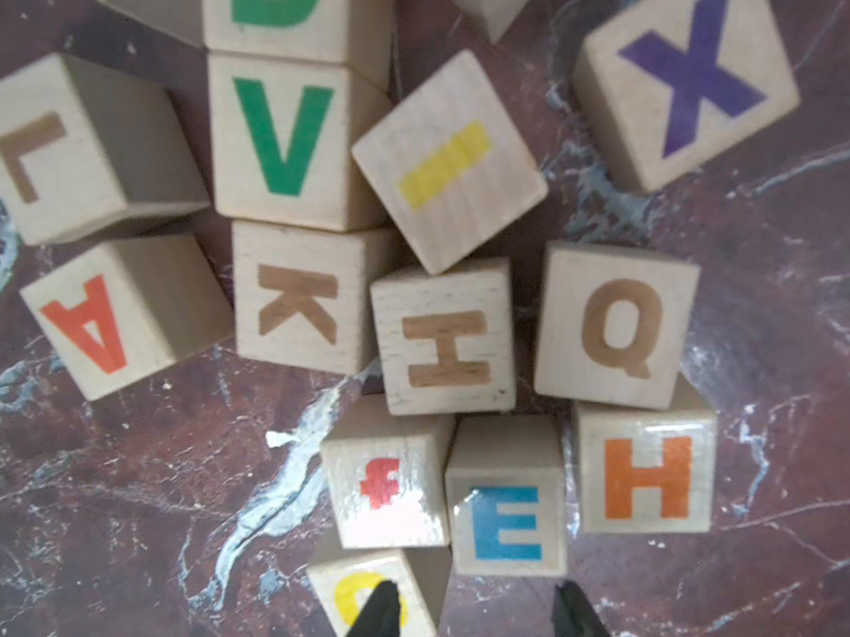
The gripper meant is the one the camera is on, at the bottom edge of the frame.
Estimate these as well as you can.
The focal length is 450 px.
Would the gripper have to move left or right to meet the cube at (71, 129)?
Left
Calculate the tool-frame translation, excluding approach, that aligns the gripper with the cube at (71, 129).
87 mm to the left, then 84 mm up
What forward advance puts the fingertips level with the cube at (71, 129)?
Approximately 41 mm
